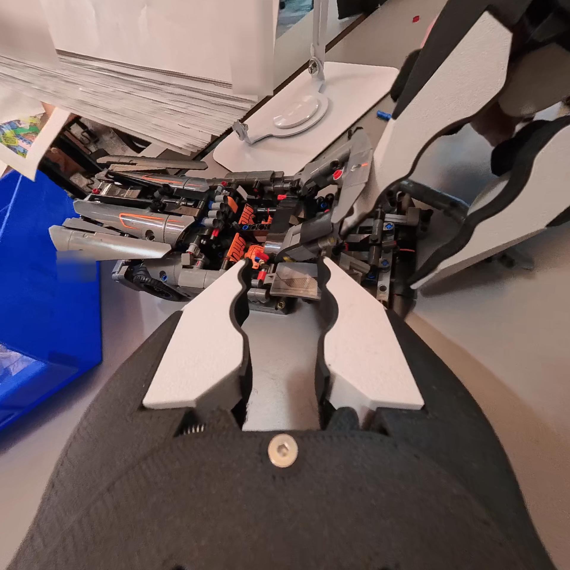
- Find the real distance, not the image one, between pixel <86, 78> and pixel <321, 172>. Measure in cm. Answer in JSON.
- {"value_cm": 16.2}
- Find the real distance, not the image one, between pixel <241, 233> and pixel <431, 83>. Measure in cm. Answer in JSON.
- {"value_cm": 14.6}
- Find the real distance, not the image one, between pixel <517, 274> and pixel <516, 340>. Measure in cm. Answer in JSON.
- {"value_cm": 4.4}
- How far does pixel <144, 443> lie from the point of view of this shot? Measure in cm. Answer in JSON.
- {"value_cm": 5.4}
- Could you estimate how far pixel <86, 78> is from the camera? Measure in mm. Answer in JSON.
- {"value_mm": 153}
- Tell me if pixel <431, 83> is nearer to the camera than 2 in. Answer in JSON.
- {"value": false}
